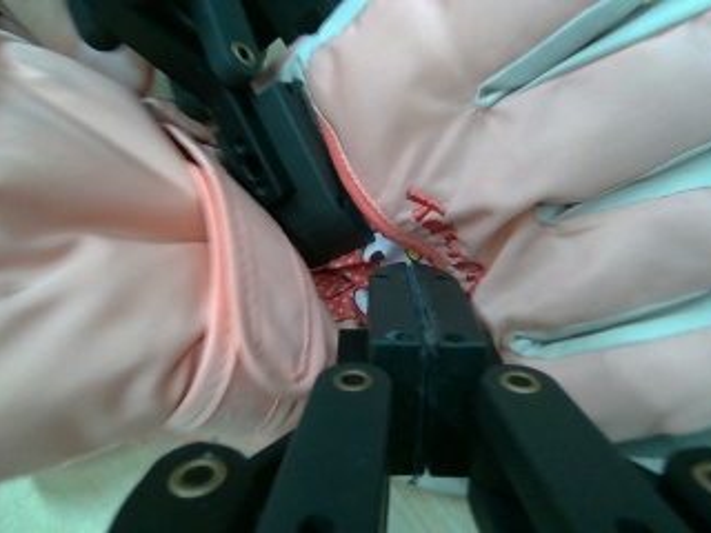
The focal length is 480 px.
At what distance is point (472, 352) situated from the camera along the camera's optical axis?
7.4 centimetres

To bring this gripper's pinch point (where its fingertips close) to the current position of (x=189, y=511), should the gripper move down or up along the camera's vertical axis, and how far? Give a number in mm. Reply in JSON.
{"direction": "down", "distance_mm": 20}

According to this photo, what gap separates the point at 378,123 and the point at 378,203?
0.095 feet

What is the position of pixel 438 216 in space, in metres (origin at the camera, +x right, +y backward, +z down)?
(0.021, -0.122, -0.013)

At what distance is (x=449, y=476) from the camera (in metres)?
0.082

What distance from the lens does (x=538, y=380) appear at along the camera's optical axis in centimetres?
7.0

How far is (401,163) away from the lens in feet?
0.365

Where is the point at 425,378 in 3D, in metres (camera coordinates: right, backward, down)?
(0.011, -0.075, 0.017)

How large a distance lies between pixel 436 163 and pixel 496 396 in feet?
0.233

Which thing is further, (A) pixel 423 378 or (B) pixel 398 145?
(B) pixel 398 145

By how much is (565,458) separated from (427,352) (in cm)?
2.5

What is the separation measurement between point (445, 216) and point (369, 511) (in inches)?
3.39

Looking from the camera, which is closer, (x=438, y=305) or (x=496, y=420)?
(x=496, y=420)

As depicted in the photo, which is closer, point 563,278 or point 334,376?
point 334,376

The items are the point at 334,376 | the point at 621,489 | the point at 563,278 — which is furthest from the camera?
the point at 563,278

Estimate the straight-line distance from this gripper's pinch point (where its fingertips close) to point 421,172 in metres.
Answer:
0.031

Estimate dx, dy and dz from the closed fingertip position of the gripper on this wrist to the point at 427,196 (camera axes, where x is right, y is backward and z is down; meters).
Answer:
(0.009, -0.010, -0.024)

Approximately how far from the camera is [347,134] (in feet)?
0.359

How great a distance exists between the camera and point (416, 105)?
11.8 centimetres

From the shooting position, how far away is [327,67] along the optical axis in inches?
4.59

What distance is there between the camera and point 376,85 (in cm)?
12.0

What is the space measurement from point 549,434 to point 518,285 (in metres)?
0.050

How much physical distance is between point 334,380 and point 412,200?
64 mm

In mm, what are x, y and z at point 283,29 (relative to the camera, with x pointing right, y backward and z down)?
(-21, -141, -69)

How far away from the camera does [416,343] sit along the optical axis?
0.243ft

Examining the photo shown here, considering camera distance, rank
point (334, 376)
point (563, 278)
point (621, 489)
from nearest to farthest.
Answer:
1. point (621, 489)
2. point (334, 376)
3. point (563, 278)
